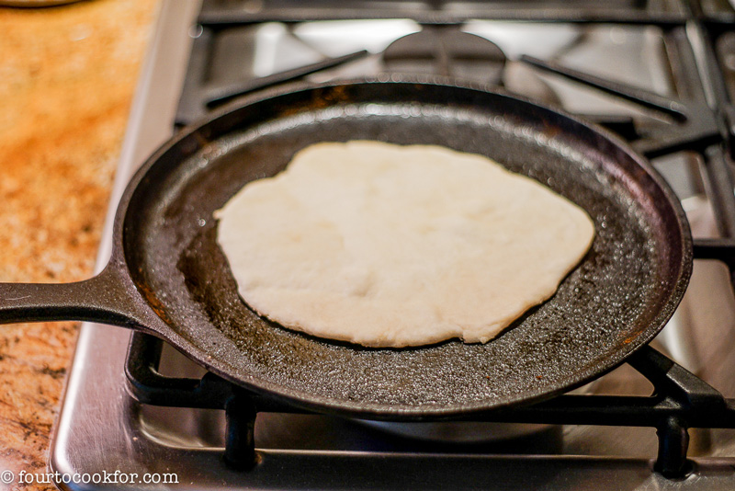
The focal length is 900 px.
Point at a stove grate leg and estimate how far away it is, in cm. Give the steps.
Pixel: (240, 433)
Edge pixels: (240, 394), (241, 470)
Span in pixels = √((241 - 240)² + (470 - 394)²) = 76 px
True span ≈ 3.2 cm
Distance from the camera = focal length × true span / span in pixels = 900 × 3.2 / 76 = 37.9 cm
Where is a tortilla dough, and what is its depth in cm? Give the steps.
Pixel: (400, 244)
Edge pixels: (218, 241), (590, 244)
Span in pixels = √((590 - 218)² + (244 - 241)²) = 372 px
True span ≈ 19.1 cm
Distance from the camera = focal length × true span / span in pixels = 900 × 19.1 / 372 = 46.2 cm
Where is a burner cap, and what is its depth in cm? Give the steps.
Pixel: (446, 54)
Edge pixels: (385, 50), (504, 60)
Span in pixels = √((504 - 385)² + (60 - 50)²) = 119 px
True span ≈ 7.7 cm
Distance from the camera = focal length × true span / span in pixels = 900 × 7.7 / 119 = 58.2 cm
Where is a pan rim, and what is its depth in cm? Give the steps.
Pixel: (379, 406)
Edge pixels: (113, 250), (683, 291)
Span in pixels = √((683 - 113)² + (291 - 250)²) = 571 px
True span ≈ 24.0 cm
Distance from the camera = focal length × true span / span in pixels = 900 × 24.0 / 571 = 37.8 cm
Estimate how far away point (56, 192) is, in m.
0.521
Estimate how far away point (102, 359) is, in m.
0.424
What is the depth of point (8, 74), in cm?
60.6
